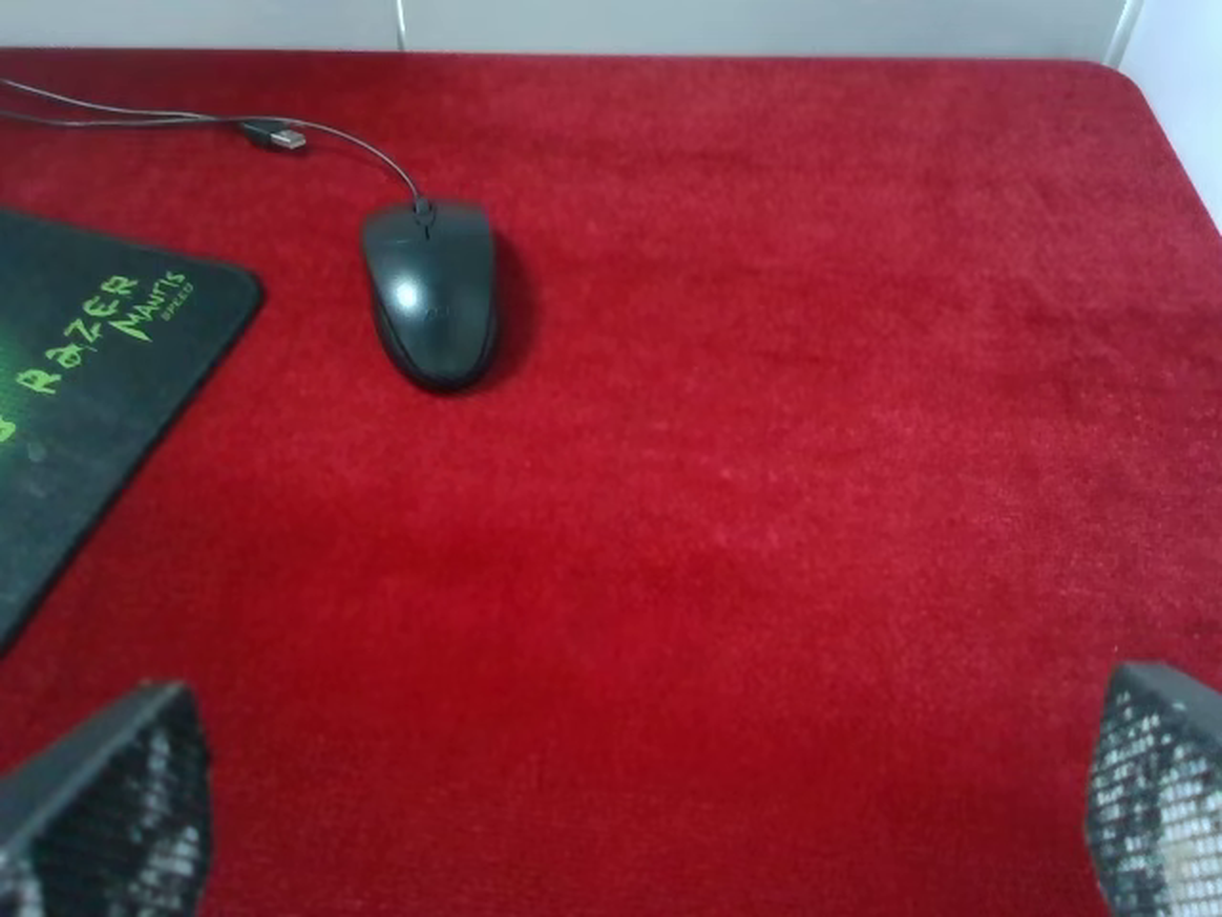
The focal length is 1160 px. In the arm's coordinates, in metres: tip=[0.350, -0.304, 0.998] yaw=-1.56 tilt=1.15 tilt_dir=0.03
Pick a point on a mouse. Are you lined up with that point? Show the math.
Mouse: at (430, 249)
Spot straight below the gripper: below the picture
Error right in the picture ~ -0.074 m
Error up in the picture ~ 0.338 m
Picture right, in the arm's axes = (cos(yaw), sin(yaw)) = (cos(-1.56), sin(-1.56)) = (0.011, -1.000)
Picture up, in the arm's axes = (-sin(yaw), cos(yaw)) = (1.000, 0.011)
Move = error right * picture right + error up * picture up = -0.074 * (0.011, -1.000) + 0.338 * (1.000, 0.011) = (0.337, 0.078) m
Target = tip + move = (0.350, -0.304) + (0.337, 0.078) = (0.687, -0.226) m
Distance to move = sqrt(0.337**2 + 0.078**2) = 0.346 m
Lined up (within 0.02 m)? 0.346 >= 0.02, so no
